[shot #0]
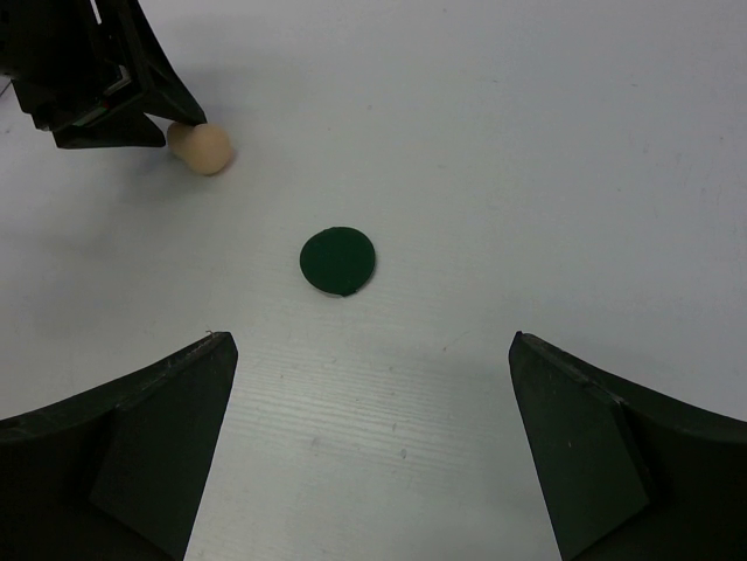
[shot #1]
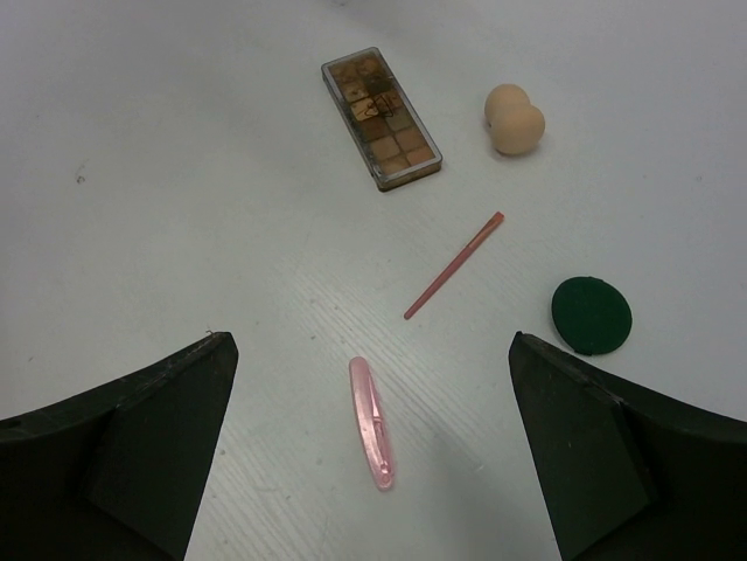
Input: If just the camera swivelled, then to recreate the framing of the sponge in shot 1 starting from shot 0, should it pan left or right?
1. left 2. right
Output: 1
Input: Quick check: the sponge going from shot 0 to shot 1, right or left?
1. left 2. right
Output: 2
